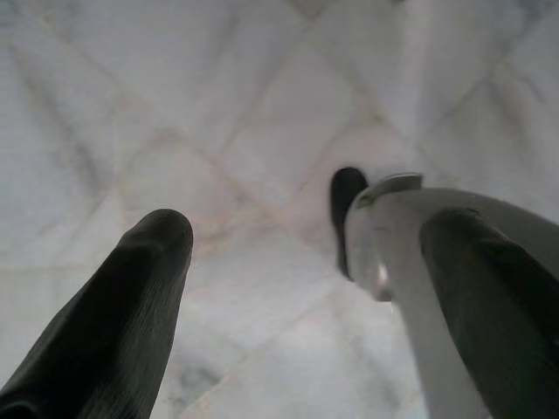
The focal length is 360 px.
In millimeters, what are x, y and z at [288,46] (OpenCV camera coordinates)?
(9, -262, 565)

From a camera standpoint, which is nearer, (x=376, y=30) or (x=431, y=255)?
(x=431, y=255)

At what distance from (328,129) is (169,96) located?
0.264 meters

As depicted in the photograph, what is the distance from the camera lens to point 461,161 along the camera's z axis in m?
0.584

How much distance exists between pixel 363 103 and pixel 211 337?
0.471 metres

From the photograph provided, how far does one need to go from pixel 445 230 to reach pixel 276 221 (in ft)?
1.655

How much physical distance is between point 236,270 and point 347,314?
0.204 metres

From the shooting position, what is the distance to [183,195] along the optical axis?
1.944 feet

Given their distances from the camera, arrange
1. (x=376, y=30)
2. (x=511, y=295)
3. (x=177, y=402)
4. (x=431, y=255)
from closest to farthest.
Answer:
(x=511, y=295) → (x=431, y=255) → (x=376, y=30) → (x=177, y=402)

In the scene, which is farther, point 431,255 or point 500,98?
point 500,98

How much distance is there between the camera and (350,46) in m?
0.565

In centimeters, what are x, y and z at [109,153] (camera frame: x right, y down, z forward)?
(-28.7, -9.5, 58.6)

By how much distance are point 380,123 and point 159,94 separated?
1.190 feet

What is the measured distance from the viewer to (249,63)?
0.568 meters

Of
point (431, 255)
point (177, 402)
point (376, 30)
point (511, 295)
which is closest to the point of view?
point (511, 295)

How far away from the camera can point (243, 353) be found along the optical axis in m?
0.618

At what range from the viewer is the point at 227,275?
605 mm

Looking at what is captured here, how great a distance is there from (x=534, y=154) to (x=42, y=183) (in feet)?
2.698

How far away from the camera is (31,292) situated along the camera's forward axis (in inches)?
24.13

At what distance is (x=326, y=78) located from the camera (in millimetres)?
570

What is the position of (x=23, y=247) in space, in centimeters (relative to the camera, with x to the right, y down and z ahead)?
(-44.6, 6.3, 60.5)

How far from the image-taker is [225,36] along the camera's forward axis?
0.564m

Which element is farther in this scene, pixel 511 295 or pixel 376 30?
pixel 376 30
